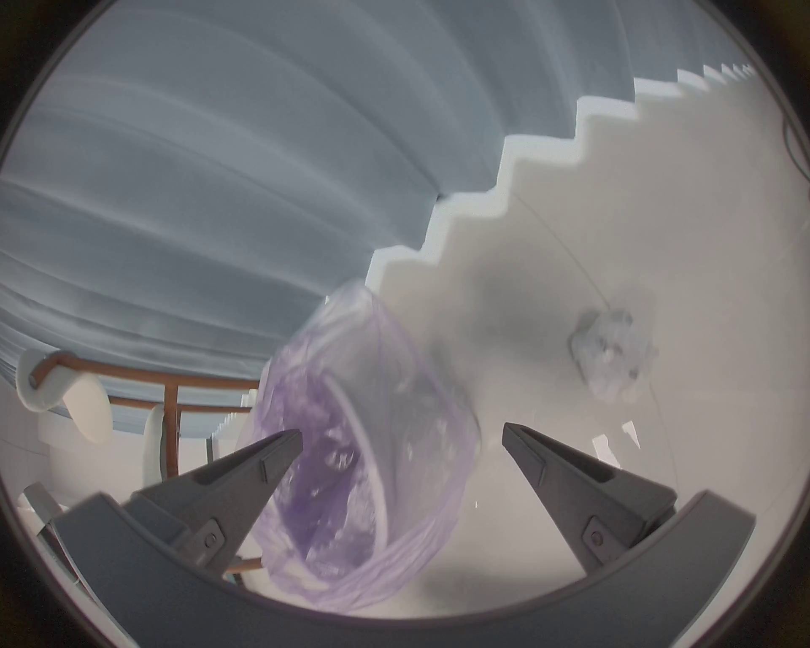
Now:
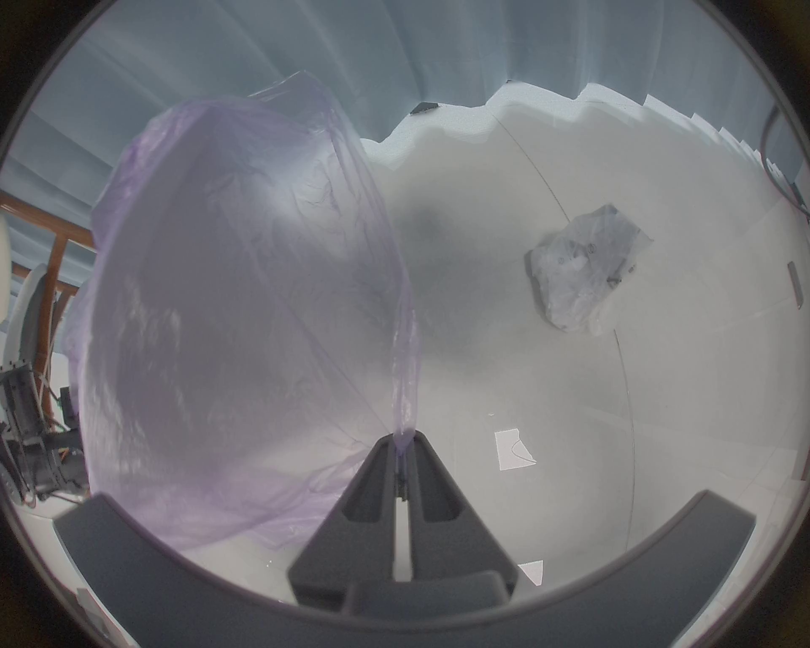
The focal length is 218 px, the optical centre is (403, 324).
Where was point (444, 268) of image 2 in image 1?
[503, 366]
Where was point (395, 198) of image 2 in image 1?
[449, 304]
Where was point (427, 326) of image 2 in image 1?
[500, 415]
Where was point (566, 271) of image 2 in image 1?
[599, 364]
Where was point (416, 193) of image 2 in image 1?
[464, 296]
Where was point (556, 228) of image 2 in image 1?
[590, 306]
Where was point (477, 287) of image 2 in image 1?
[533, 378]
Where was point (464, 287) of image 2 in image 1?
[522, 380]
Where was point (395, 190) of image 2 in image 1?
[446, 295]
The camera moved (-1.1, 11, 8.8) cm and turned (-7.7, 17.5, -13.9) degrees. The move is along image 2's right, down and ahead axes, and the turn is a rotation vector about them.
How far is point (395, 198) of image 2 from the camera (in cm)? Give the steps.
Match in image 1: (449, 304)
Lens distortion: too large to triangulate
Depth by eye ≈ 30.6 cm
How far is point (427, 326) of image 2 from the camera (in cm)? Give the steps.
Match in image 1: (500, 415)
Lens distortion: too large to triangulate
Depth by eye ≈ 24.8 cm
